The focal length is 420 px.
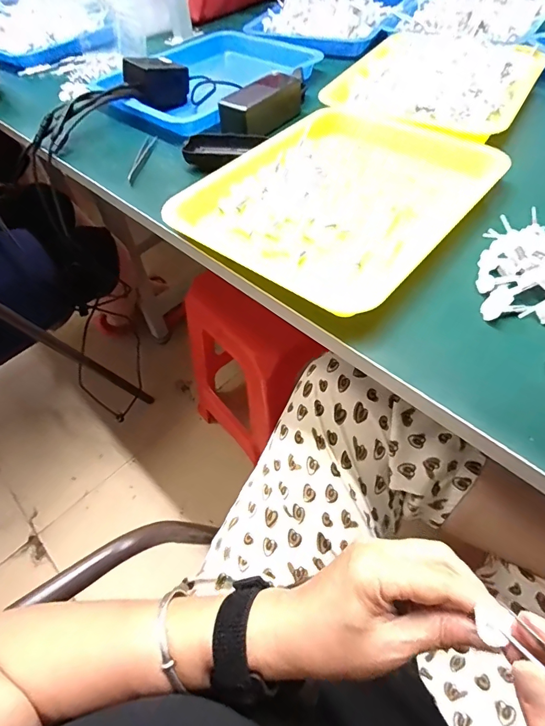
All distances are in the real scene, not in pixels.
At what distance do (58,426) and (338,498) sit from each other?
3.301ft

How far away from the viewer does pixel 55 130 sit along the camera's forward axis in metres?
0.606

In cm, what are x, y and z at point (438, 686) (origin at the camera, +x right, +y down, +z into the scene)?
(15.8, 30.9, 39.8)

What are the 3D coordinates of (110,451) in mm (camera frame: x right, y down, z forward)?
(-434, 238, 1118)

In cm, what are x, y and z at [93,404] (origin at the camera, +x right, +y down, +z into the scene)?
(-49.7, 11.5, 115.5)

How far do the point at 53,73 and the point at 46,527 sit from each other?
1.009 metres

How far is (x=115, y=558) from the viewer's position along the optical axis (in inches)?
15.42

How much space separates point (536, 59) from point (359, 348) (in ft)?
2.011

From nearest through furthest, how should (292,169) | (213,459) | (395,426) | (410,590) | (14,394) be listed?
(410,590), (395,426), (292,169), (213,459), (14,394)

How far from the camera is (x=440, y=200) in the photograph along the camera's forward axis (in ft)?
1.508

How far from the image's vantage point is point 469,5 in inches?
30.23

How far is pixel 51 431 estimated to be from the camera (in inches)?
46.26

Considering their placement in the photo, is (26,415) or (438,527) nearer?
(438,527)

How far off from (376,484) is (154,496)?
0.795m

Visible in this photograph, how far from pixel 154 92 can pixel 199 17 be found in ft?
1.463

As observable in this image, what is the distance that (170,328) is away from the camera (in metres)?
1.352

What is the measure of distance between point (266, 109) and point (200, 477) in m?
0.857

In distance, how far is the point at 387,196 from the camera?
473 millimetres

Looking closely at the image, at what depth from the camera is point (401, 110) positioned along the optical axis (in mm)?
565

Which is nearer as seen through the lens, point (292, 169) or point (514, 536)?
point (514, 536)

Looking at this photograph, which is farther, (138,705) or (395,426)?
(395,426)

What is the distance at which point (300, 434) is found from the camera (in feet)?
1.512

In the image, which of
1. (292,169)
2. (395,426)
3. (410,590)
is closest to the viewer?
(410,590)
